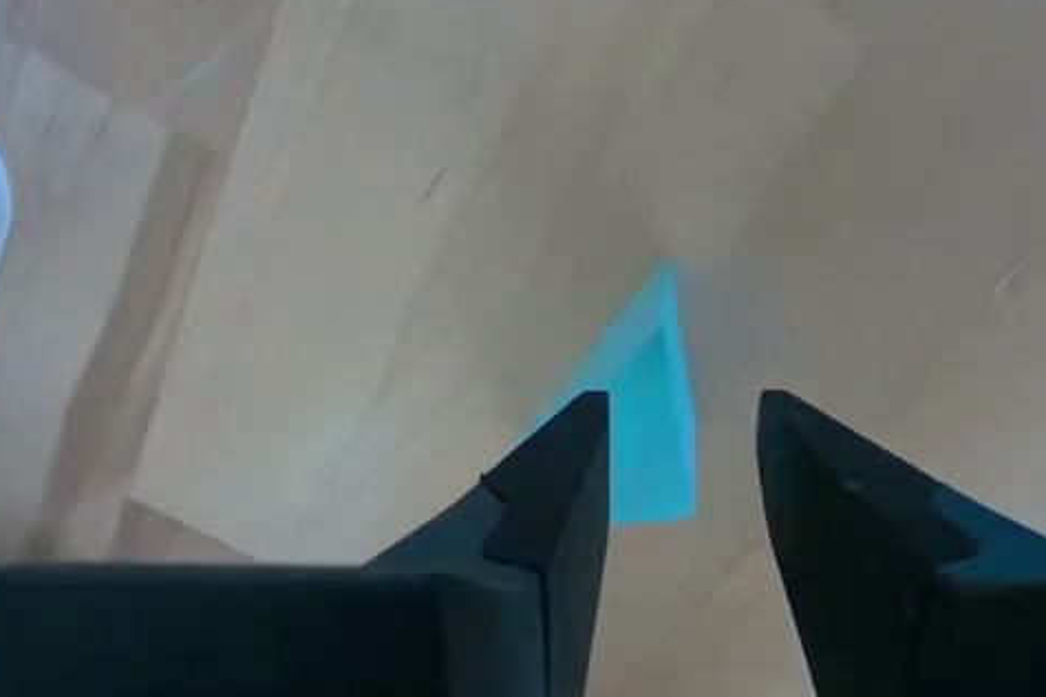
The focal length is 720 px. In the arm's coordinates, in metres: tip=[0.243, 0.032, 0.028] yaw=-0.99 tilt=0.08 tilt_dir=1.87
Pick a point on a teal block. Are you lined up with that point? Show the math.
Teal block: pixel (647, 402)
Spot straight below the gripper: (677, 329)
Offset right in the picture ≈ -0.006 m
Offset up in the picture ≈ -0.018 m
Picture right, in the arm's axes = (cos(yaw), sin(yaw)) = (cos(-0.99), sin(-0.99)) = (0.549, -0.836)
Picture up, in the arm's axes = (-sin(yaw), cos(yaw)) = (0.836, 0.549)
Move = offset right × picture right + offset up × picture up = -0.006 × (0.549, -0.836) + (-0.018) × (0.836, 0.549) = (-0.018, -0.005) m
Goal = tip + move = (0.243, 0.032) + (-0.018, -0.005) = (0.225, 0.027) m
Length of the move = √((-0.018)² + (-0.005)²) = 0.019 m
Lined up (within 0.02 m)? 0.019 < 0.02, so yes
